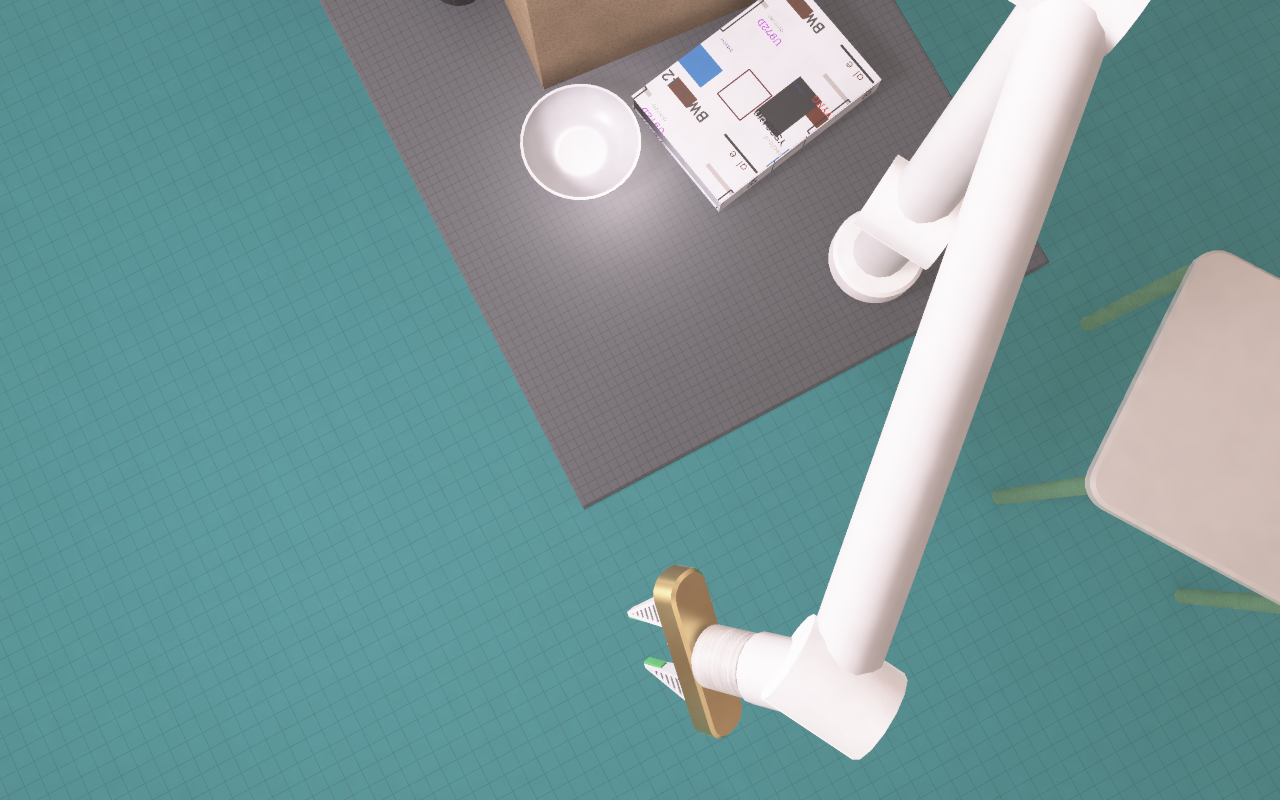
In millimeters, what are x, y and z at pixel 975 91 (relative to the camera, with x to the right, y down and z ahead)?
(257, -236, 839)

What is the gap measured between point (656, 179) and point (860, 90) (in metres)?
0.24

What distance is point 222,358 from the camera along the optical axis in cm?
209.1

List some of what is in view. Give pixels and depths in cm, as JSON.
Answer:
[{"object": "bowl", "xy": [580, 142], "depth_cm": 119.0}]

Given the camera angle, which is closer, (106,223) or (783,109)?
(783,109)

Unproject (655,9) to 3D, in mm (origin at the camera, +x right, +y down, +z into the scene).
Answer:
(16, -403, 1130)

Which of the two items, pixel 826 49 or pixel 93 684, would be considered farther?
pixel 93 684

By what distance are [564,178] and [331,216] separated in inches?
42.71

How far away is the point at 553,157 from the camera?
3.895 feet

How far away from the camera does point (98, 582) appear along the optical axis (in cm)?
203.5

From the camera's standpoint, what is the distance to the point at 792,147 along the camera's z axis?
1165mm

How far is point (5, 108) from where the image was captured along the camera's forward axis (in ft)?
7.07

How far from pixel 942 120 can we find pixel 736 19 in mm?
373

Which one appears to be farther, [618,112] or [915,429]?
[618,112]

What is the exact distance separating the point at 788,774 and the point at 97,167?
1.76 metres

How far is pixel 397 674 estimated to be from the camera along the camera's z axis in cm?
201.5

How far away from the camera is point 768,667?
32.60 inches

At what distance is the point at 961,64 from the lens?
2.18 meters
